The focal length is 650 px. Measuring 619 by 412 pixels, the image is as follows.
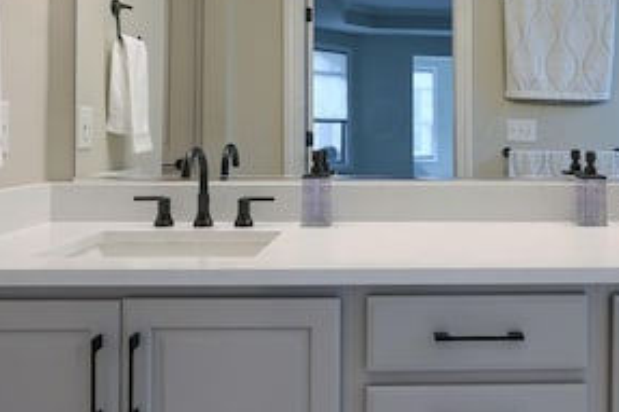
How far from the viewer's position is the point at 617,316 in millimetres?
1218

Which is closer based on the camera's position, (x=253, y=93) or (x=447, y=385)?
(x=447, y=385)

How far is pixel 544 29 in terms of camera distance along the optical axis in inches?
68.2

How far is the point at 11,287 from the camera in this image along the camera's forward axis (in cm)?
137

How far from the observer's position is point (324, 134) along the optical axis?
6.08 feet

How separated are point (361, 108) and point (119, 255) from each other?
0.73m

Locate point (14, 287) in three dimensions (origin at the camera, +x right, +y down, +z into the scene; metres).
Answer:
(-0.54, 0.14, 1.37)

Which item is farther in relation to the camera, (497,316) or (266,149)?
(266,149)

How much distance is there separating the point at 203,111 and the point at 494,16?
87cm

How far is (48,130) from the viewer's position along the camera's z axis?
1927mm

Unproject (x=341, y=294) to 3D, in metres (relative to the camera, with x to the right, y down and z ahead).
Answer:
(0.07, 0.17, 1.31)

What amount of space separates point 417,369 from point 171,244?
759 millimetres

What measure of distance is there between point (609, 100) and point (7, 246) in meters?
1.55

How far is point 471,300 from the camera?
1262 millimetres

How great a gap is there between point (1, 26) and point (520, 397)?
1456mm

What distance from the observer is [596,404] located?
126 cm

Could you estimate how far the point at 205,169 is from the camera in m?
1.77

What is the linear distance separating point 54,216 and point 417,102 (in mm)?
1027

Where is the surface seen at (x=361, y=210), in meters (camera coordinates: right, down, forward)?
(0.15, 0.01, 1.83)

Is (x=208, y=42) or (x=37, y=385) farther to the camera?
(x=208, y=42)

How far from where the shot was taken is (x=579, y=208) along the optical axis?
66.4 inches
